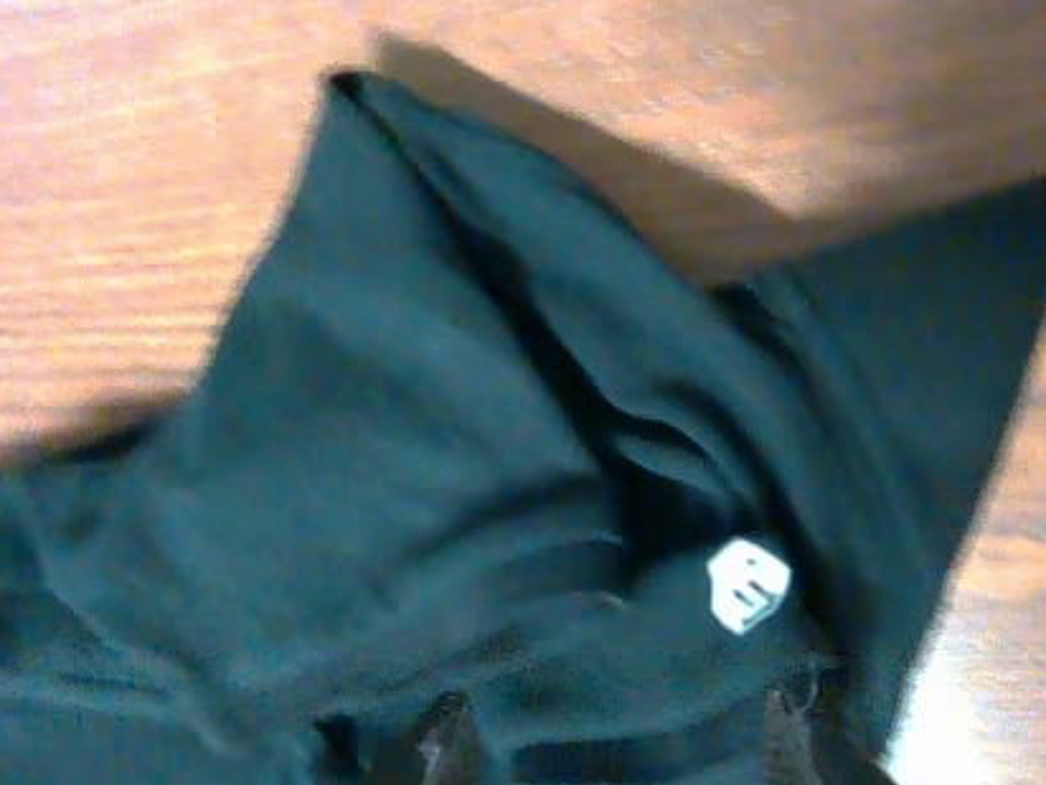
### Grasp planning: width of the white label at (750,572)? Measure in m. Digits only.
0.021

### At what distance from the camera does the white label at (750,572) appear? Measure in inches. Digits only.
7.6

